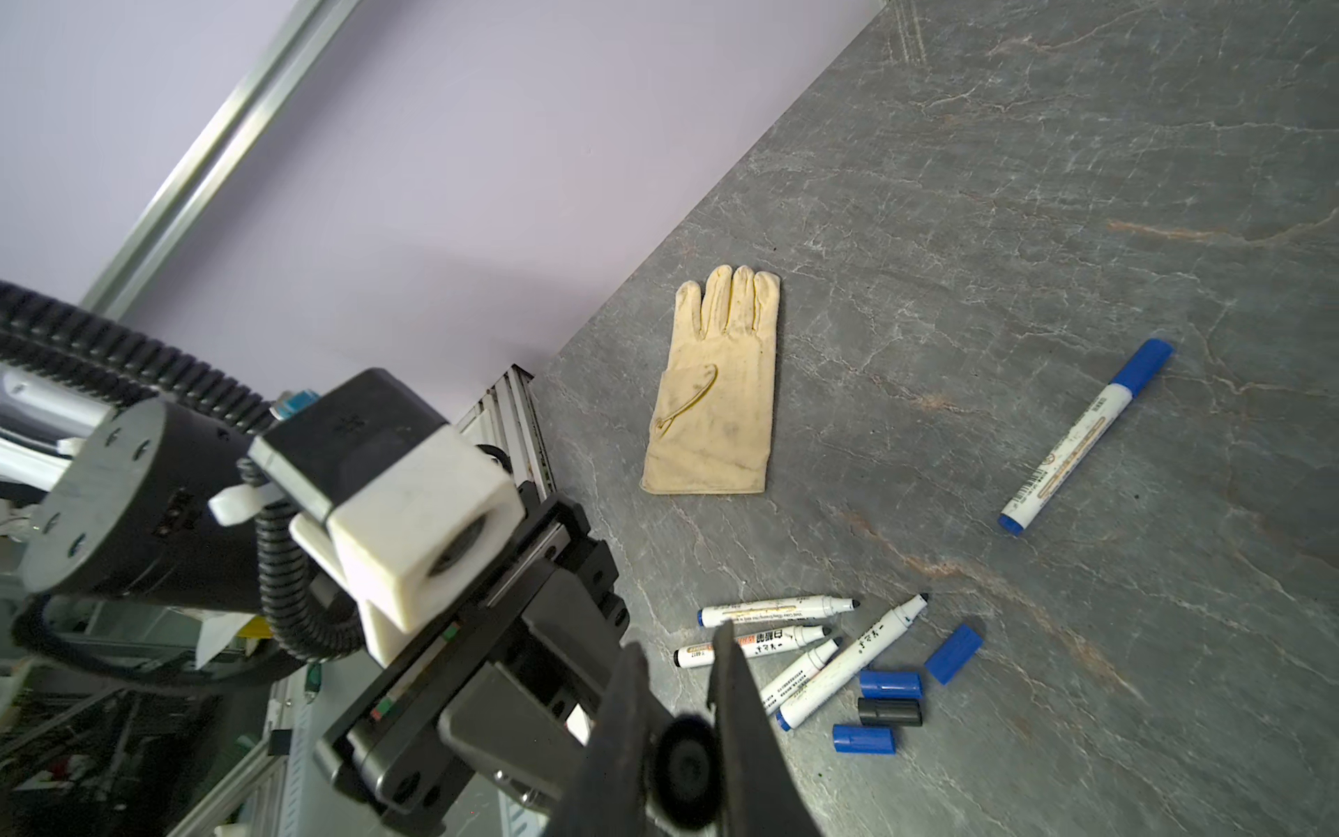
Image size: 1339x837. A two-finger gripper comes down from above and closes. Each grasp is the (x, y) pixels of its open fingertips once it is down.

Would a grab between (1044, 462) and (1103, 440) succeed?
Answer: No

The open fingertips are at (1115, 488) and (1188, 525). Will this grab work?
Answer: No

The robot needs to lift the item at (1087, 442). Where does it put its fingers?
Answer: [[1052, 423], [1118, 456]]

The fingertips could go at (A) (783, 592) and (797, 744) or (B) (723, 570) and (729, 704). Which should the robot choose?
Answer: A

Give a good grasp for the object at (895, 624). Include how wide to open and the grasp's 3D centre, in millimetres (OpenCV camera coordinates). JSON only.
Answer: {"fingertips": [[789, 590], [801, 746]], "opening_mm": 89, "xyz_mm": [81, 168, 325]}

